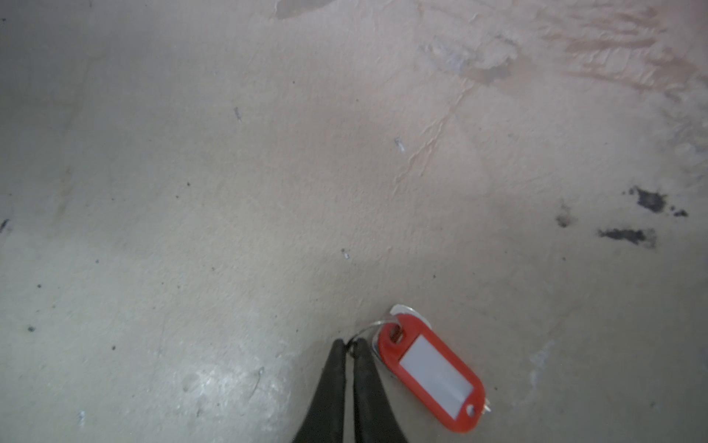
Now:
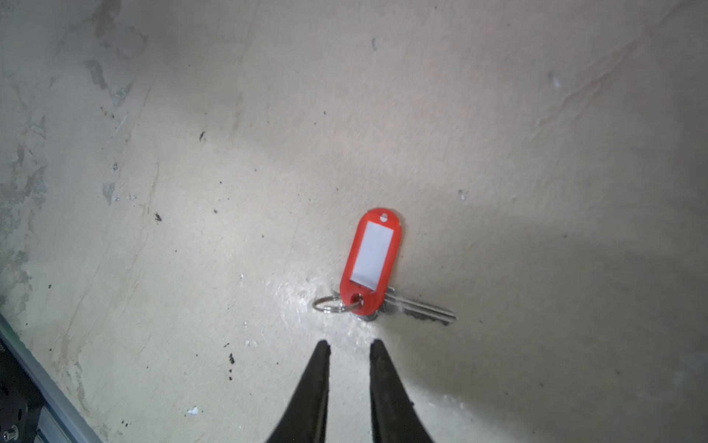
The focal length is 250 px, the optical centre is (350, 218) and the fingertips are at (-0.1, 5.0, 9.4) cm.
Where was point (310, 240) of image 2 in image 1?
[184, 337]
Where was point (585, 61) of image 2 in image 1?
[417, 130]
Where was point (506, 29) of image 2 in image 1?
[356, 104]
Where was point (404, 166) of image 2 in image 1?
[285, 233]
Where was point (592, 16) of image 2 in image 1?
[415, 97]
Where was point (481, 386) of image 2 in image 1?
out of view
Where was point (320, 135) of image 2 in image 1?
[185, 209]
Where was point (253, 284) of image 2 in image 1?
[102, 420]
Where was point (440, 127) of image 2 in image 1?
[314, 190]
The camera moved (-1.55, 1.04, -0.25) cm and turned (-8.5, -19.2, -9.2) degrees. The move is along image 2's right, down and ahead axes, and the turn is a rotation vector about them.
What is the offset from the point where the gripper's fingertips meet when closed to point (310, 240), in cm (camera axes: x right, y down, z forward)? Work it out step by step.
Match in image 1: (184, 337)
Lens distortion: small
Without the rotation = (184, 337) rotated by (8.5, 19.2, 9.2) degrees = (280, 264)
Shift in x = 280 − 310 = -30 px
Pixels from centre = 280 − 350 = -70 px
Depth = (focal length × move right − pixels from centre × move ahead) ÷ shift = (250 × (-1.55) − (-70) × (-0.25)) ÷ (-30) = (-387.5 − 17.5) ÷ (-30) = -405 ÷ (-30) = 13.5 cm
Right of the camera = (x − centre x) × depth ÷ focal length = (310 − 350) × 13.5 ÷ 250 = -2.2 cm
Down from the camera = (y − centre y) × depth ÷ focal length = (240 − 218) × 13.5 ÷ 250 = 1.2 cm
From the fingertips = (right, down, depth) − fingertips = (-2.2, 1.2, 13.5) − (-0.1, 5.0, 9.4) = (-2.1, -3.8, 4.1) cm
Would closing now pinch that exact spot? no
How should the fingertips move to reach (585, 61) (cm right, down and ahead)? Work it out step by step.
Match in image 1: (417, 130)
Lens distortion: small
Without the rotation = (417, 130) rotated by (8.5, 19.2, 9.2) degrees = (551, 87)
Shift in x = 551 − 585 = -34 px
Pixels from centre = 551 − 350 = 201 px
Depth = (focal length × move right − pixels from centre × move ahead) ÷ shift = (250 × (-1.55) − 201 × (-0.25)) ÷ (-34) = (-387.5 − (-50.25)) ÷ (-34) = -337.25 ÷ (-34) = 9.9 cm
Right of the camera ≈ 9.4 cm
Down from the camera ≈ -5.8 cm
From the fingertips = (right, down, depth) − fingertips = (9.4, -5.8, 9.9) − (-0.1, 5.0, 9.4) = (9.5, -10.8, 0.5) cm
Would closing now pinch that exact spot? no
